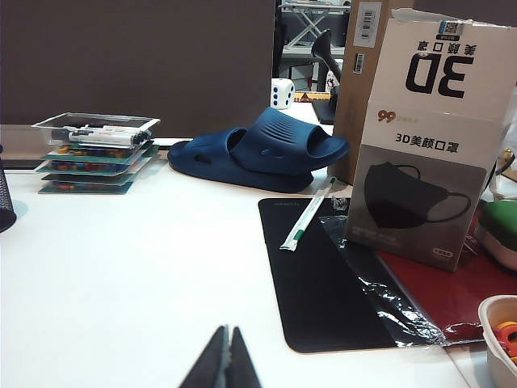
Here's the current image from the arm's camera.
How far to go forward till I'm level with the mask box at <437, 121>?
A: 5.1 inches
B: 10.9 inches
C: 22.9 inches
B
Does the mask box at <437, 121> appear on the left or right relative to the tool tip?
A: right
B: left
A
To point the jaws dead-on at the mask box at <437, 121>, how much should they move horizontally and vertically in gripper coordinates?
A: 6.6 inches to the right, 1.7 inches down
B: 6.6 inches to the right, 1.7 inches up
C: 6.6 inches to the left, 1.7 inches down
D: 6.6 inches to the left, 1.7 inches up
A
